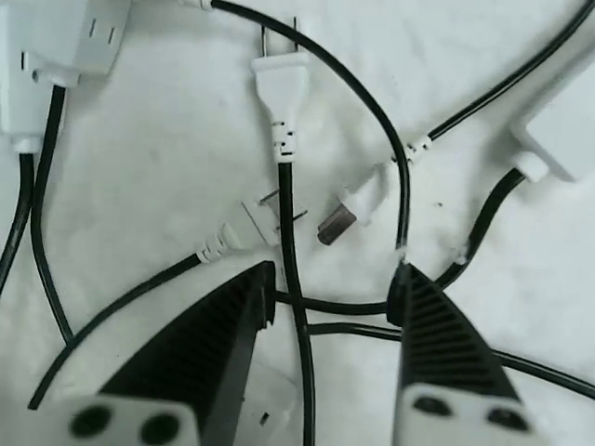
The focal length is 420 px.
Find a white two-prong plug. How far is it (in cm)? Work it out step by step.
Location: (281, 88)
Edge pixels: (280, 55), (284, 163)
Size in the image = √((284 − 280)² + (163 − 55)²) = 108 px
True size ≈ 3.9 cm
Distance = focal length × true size ÷ size in the image = 420 × 3.9 ÷ 108 = 15.2 cm
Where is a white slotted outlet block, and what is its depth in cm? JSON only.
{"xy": [60, 38], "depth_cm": 15.5}
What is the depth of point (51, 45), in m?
0.15
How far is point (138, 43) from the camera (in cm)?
17.6
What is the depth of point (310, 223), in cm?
17.2
